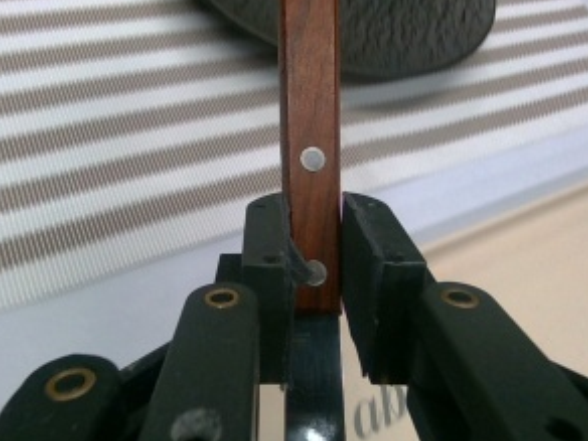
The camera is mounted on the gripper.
| the spot at pixel (x=113, y=303) depth from viewpoint | 16 centimeters |
| closer one (the spot at pixel (x=226, y=131), the spot at pixel (x=194, y=238)) | The spot at pixel (x=194, y=238) |
| the spot at pixel (x=206, y=248) compared to the spot at pixel (x=466, y=135), nearer | The spot at pixel (x=206, y=248) |
| distance between the spot at pixel (x=113, y=303) and the spot at pixel (x=194, y=238) | 4 centimeters |
| closer: the spot at pixel (x=97, y=113) or the spot at pixel (x=584, y=270) | The spot at pixel (x=97, y=113) |
| the spot at pixel (x=97, y=113) to the spot at pixel (x=466, y=135) dist | 19 centimeters |
| real distance the spot at pixel (x=226, y=131) to the spot at pixel (x=584, y=270) | 19 centimeters |
